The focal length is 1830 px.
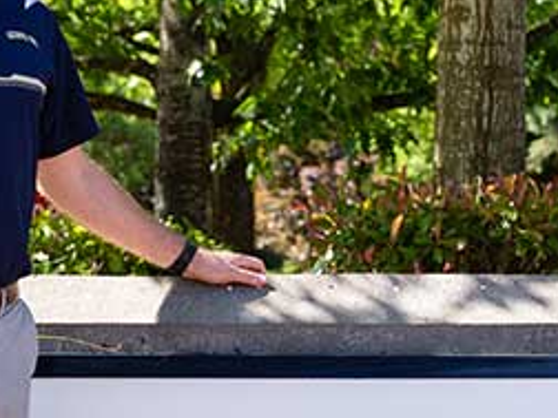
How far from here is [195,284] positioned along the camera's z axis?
14.8 feet

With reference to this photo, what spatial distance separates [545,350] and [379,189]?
1.38 metres

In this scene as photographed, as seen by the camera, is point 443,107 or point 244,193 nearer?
point 443,107

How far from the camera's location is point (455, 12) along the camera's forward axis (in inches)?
279

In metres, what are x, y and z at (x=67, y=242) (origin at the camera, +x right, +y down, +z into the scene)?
(-0.81, 0.13, 7.19)

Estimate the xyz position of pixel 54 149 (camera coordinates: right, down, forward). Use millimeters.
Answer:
(-472, -127, 3950)

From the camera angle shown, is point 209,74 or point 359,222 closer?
point 359,222

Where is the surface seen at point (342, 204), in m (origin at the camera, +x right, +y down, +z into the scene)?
(0.18, -0.01, 5.36)

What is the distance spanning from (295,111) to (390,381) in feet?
23.3

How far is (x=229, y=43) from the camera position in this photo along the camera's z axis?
41.7ft

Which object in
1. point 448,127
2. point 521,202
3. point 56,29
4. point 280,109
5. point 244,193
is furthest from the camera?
point 244,193

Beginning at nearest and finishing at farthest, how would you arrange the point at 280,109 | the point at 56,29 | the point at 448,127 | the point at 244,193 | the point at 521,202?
the point at 56,29 → the point at 521,202 → the point at 448,127 → the point at 280,109 → the point at 244,193

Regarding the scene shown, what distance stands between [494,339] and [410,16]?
805cm

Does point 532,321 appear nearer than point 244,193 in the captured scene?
Yes

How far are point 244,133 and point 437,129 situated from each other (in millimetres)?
4966

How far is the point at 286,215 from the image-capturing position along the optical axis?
20.4m

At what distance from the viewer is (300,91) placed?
11.3 metres

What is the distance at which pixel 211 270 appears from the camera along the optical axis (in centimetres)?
434

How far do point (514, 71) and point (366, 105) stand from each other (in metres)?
4.35

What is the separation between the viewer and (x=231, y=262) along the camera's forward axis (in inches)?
173

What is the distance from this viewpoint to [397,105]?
12255 millimetres

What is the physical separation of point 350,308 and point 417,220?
31.9 inches

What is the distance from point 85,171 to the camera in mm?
4044
